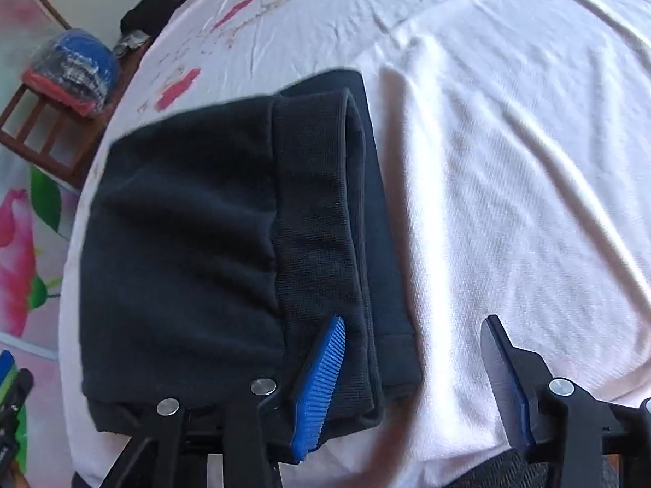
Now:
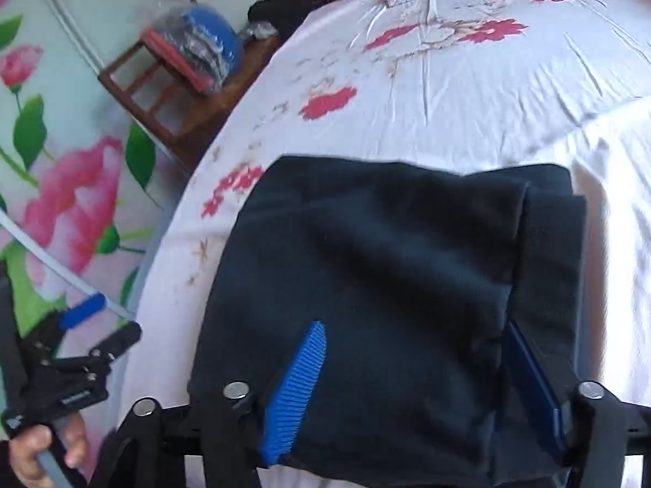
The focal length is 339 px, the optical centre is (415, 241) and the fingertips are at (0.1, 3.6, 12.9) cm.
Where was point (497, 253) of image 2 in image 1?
[259, 180]
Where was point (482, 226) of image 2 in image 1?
[248, 156]
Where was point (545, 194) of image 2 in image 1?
[294, 104]
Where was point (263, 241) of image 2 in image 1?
[103, 231]
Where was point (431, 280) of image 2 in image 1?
[212, 224]
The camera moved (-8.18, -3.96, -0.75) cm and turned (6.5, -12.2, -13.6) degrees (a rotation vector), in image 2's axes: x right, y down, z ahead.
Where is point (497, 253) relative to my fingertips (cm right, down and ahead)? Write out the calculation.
Same point in image 1: (259, 180)
Lens distortion: too large to triangulate
Estimated depth ~ 17.0 cm
Right of the camera = (x - centre x) * depth / focal length = (497 - 415) * 17.0 / 339 = 4.1 cm
Down from the camera = (y - centre y) * depth / focal length = (253 - 241) * 17.0 / 339 = 0.6 cm
From the fingertips = (right, down, depth) - fingertips = (4.1, 0.6, 17.0) - (0.1, 3.6, 12.9) = (4.0, -3.0, 4.1) cm
Would closing now pinch that exact spot? no
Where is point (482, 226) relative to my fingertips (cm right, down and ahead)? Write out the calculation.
Same point in image 1: (248, 156)
Lens distortion: too large to triangulate
Estimated depth ~ 17.8 cm
Right of the camera = (x - centre x) * depth / focal length = (482 - 415) * 17.8 / 339 = 3.5 cm
Down from the camera = (y - centre y) * depth / focal length = (226 - 241) * 17.8 / 339 = -0.8 cm
From the fingertips = (right, down, depth) - fingertips = (3.5, -0.8, 17.8) - (0.1, 3.6, 12.9) = (3.4, -4.4, 4.9) cm
Would closing now pinch that exact spot? no
